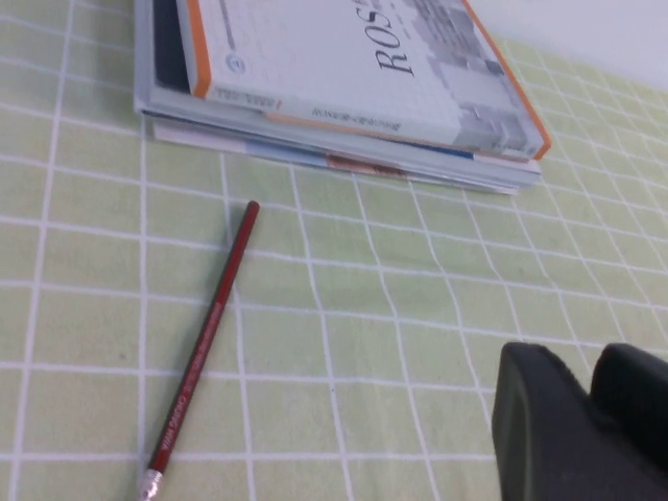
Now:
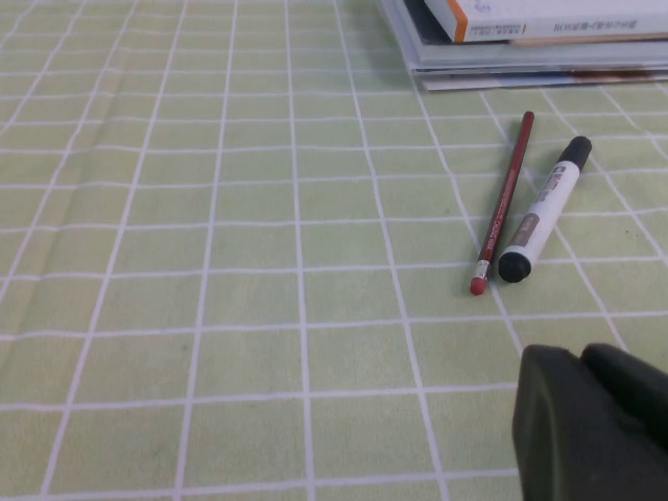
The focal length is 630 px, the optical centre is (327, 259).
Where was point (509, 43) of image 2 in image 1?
[261, 113]
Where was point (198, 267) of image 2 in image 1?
out of view
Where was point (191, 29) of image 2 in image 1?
out of view
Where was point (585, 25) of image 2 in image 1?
[346, 116]
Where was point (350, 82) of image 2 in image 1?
[56, 96]
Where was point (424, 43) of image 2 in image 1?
[157, 83]
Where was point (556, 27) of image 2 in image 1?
[315, 111]
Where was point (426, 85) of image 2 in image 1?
[156, 129]
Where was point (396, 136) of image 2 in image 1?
[92, 209]
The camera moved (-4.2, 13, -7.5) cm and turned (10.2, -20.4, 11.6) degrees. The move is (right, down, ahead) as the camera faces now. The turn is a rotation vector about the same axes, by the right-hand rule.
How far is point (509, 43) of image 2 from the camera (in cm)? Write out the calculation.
Match in image 1: (261, 113)
Lens distortion: small
Without the rotation = (261, 113) rotated by (-10.2, 20.4, -11.6) degrees = (470, 220)
Disparity in y = 220 - 43 = 177 px
Pixels from centre = 220 - 259 = -39 px
Depth = (focal length · move down - pixels from centre · move ahead) / disparity = (630 · 13 - (-39) · (-7.5)) / 177 = (8190 - 292.5) / 177 = 7897.5 / 177 = 44.6 cm
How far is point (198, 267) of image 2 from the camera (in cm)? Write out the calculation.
Match in image 1: out of view, so can't triangulate
Depth by eye ≈ 32.2 cm
